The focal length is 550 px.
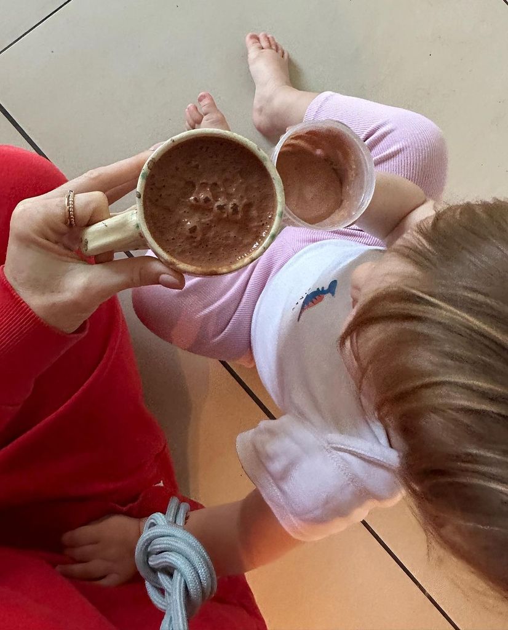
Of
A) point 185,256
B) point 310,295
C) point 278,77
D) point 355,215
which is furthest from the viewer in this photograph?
point 278,77

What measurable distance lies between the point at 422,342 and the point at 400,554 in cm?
54

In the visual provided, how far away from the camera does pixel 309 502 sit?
1.94ft

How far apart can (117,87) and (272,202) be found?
0.55 metres

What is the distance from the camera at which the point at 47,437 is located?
0.63m

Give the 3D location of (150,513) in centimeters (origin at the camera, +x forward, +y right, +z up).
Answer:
(73, -14, -26)

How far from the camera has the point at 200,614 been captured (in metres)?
0.63

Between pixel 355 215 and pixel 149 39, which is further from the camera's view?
pixel 149 39

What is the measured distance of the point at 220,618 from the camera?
2.12ft

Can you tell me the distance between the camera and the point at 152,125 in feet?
2.79

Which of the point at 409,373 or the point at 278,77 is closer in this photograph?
the point at 409,373

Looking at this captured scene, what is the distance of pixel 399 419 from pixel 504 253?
0.52 feet

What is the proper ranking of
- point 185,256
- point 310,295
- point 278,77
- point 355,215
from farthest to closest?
point 278,77
point 310,295
point 355,215
point 185,256

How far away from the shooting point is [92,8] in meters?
0.85

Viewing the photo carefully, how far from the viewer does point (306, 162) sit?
619mm

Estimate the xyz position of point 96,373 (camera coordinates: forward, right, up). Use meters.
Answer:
(0.66, -0.19, -0.07)

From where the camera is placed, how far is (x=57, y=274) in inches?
18.3

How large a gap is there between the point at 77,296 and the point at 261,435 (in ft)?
0.95

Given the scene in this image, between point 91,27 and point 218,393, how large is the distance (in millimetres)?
594

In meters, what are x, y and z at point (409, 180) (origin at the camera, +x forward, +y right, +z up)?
(0.71, 0.20, 0.17)

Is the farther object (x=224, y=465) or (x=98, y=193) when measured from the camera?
(x=224, y=465)

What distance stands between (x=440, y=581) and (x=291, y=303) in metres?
0.50

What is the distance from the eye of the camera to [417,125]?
74cm
